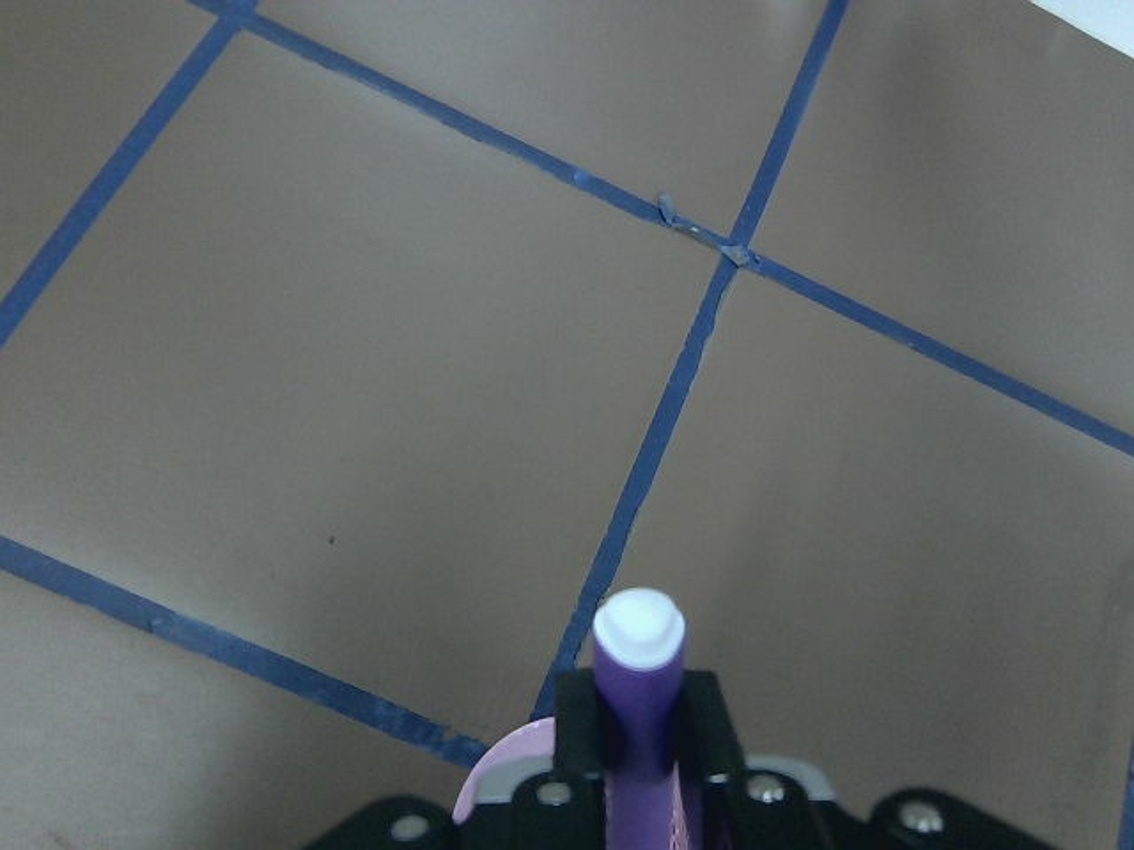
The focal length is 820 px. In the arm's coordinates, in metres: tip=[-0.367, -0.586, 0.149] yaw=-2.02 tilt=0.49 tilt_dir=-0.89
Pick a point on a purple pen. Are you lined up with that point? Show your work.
Purple pen: at (633, 710)
Spot straight below the gripper: (635, 722)
Gap right in the image ≈ -0.003 m
Gap up in the image ≈ 0.002 m
Image right, in the arm's axes = (cos(yaw), sin(yaw)) = (cos(-2.02), sin(-2.02)) = (-0.434, -0.901)
Image up, in the arm's axes = (-sin(yaw), cos(yaw)) = (0.901, -0.434)
Move = gap right × image right + gap up × image up = -0.003 × (-0.434, -0.901) + 0.002 × (0.901, -0.434) = (0.003, 0.002) m
Target = tip + move = (-0.367, -0.586) + (0.003, 0.002) = (-0.364, -0.584) m
Distance to move = √(0.003² + 0.002²) = 0.004 m
Lined up (within 0.02 m)? 0.004 < 0.02, so yes
